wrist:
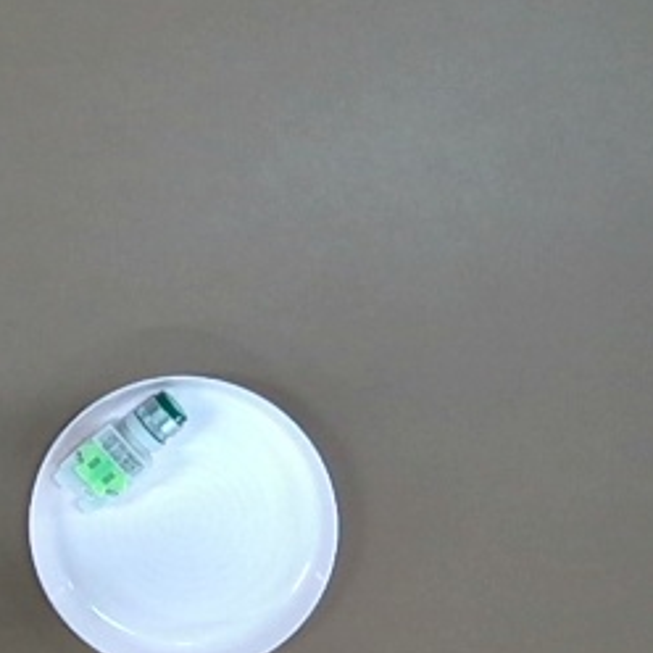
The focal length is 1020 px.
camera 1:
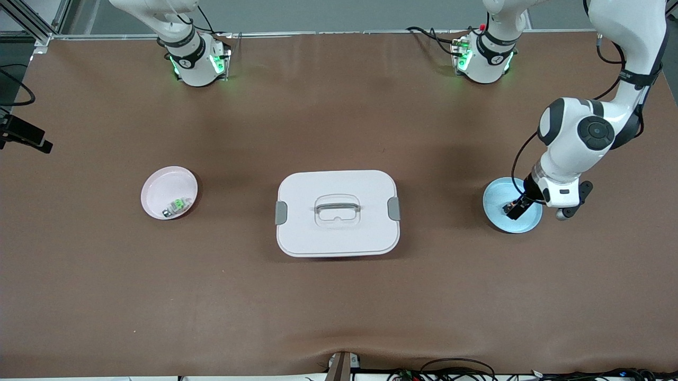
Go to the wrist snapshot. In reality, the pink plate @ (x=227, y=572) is 186 millimetres wide.
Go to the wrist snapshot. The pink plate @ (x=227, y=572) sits 628 millimetres from the camera.
